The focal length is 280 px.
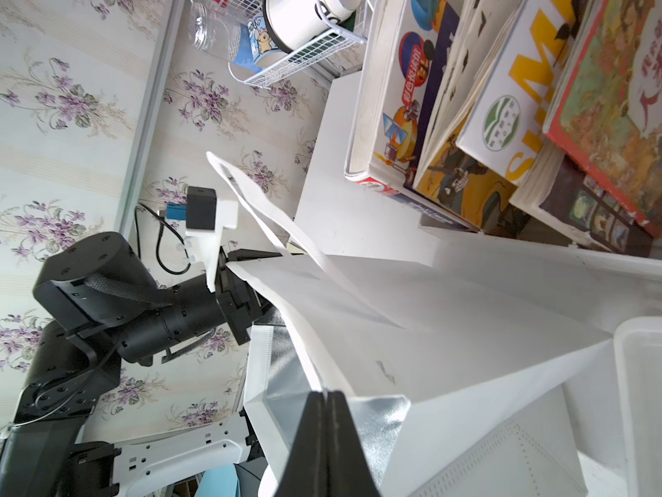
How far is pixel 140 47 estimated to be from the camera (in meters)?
0.540

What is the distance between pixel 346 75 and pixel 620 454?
0.797m

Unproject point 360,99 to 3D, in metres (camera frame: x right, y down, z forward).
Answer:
(0.027, -0.128, 0.258)

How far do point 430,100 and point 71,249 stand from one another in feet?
1.158

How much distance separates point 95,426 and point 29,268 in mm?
386

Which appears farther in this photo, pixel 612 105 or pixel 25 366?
pixel 25 366

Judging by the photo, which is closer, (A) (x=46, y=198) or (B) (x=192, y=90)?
(A) (x=46, y=198)

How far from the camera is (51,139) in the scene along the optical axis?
1.620ft

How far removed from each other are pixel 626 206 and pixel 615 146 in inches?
2.36

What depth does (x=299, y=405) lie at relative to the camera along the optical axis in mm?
281

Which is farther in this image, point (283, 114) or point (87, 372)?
point (283, 114)

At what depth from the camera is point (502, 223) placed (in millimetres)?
329

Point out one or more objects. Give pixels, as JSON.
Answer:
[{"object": "grip side-on", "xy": [302, 237]}]

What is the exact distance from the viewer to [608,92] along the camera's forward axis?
0.183 meters

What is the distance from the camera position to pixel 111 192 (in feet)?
1.848

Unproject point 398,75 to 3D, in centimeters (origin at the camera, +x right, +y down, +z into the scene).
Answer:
(5.8, -14.0, 24.5)

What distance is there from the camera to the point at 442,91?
0.708 ft

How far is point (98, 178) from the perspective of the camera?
0.546 metres
